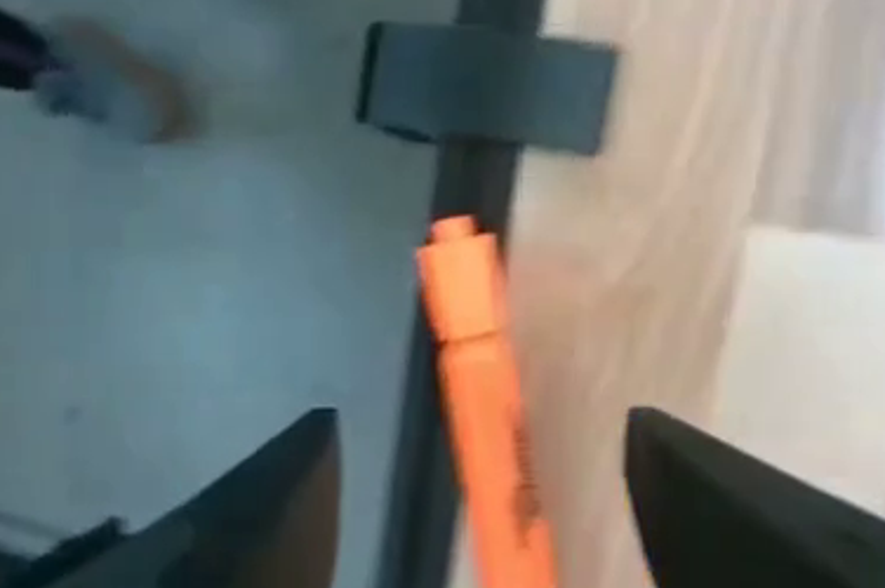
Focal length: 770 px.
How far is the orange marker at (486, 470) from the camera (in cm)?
17.9
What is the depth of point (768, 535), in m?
0.07
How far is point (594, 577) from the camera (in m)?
0.19
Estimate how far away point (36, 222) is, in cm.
124.9
